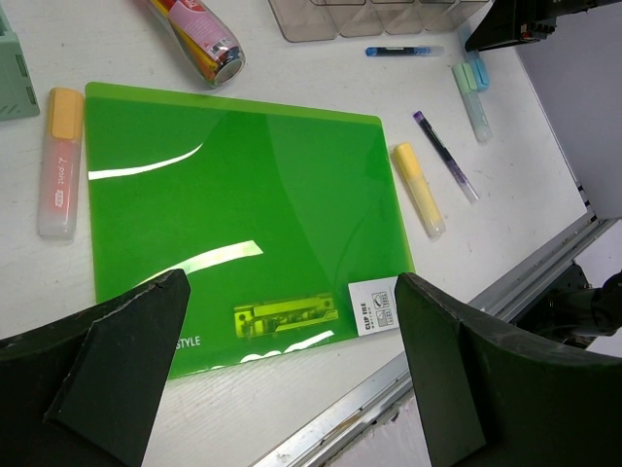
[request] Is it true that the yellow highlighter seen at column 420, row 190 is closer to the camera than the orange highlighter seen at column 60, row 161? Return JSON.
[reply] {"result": "no"}
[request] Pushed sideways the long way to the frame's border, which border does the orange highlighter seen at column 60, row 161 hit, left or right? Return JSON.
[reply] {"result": "right"}
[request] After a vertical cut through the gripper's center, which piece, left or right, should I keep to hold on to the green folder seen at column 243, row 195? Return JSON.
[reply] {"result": "left"}
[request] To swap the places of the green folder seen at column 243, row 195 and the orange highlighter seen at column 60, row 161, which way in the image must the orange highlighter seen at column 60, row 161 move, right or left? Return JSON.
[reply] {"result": "right"}
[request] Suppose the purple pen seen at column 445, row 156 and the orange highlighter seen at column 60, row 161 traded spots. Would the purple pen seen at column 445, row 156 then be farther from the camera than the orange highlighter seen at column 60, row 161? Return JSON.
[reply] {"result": "no"}
